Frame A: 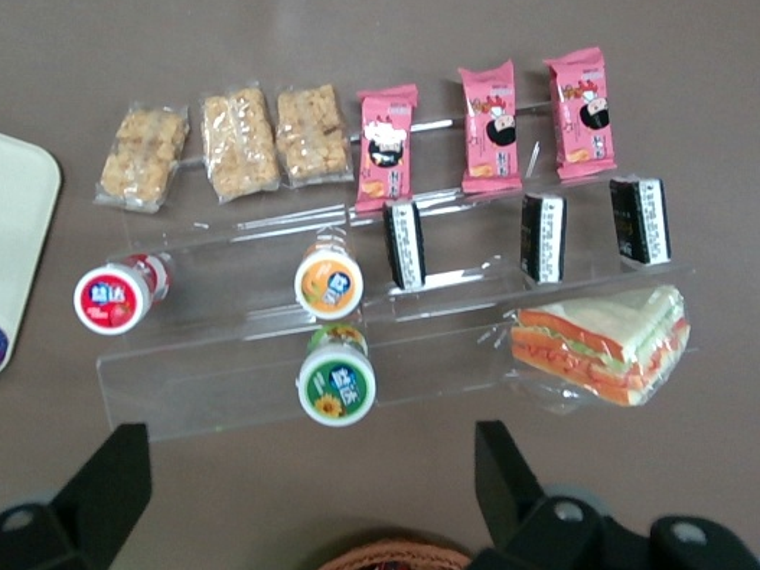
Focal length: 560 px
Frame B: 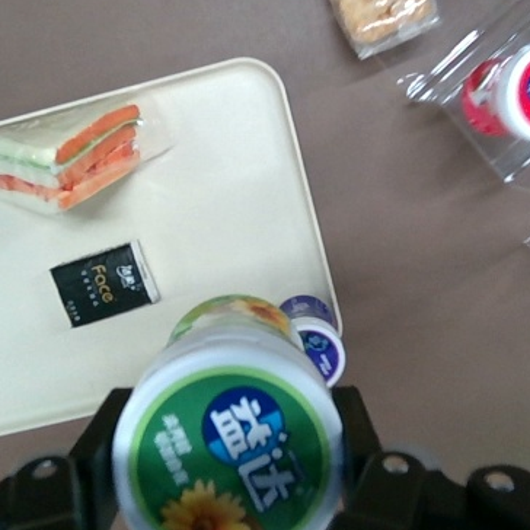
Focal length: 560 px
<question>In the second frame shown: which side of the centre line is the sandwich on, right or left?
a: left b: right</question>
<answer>a</answer>
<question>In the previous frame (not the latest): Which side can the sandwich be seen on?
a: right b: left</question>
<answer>a</answer>
